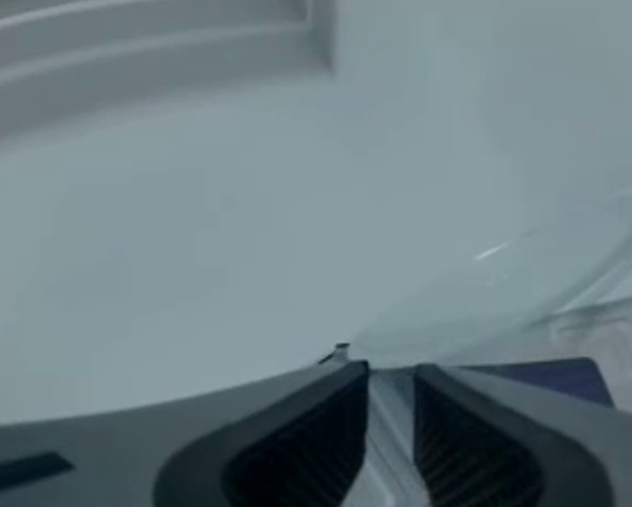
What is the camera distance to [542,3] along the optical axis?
32.1 centimetres

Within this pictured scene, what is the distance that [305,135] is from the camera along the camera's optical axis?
76.3 centimetres

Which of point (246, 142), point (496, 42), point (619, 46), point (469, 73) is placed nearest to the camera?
point (619, 46)

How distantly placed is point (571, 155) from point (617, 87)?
0.117m

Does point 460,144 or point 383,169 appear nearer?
point 460,144

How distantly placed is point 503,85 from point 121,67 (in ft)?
2.570

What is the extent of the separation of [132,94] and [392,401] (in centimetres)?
74.7

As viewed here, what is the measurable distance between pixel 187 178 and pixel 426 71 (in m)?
0.507

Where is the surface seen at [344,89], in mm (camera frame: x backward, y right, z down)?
(-809, 62, -415)

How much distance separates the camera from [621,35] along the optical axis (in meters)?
0.254

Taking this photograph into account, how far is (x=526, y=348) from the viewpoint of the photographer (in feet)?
0.571

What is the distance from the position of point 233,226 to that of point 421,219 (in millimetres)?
395

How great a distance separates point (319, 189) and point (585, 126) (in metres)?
0.528

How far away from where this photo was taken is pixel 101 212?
0.602 meters

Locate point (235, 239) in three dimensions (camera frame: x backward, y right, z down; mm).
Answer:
(-664, -154, -24)

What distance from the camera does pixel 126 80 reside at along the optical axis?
66.6cm

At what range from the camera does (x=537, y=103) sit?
39.6 centimetres

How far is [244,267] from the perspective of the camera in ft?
2.160

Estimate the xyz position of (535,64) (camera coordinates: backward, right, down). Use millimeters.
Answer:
(-373, 306, -264)

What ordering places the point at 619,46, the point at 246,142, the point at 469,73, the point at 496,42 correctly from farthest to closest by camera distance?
1. the point at 246,142
2. the point at 469,73
3. the point at 496,42
4. the point at 619,46

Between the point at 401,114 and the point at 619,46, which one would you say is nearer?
the point at 619,46

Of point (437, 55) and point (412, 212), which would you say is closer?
point (437, 55)

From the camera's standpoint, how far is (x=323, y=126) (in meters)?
0.783
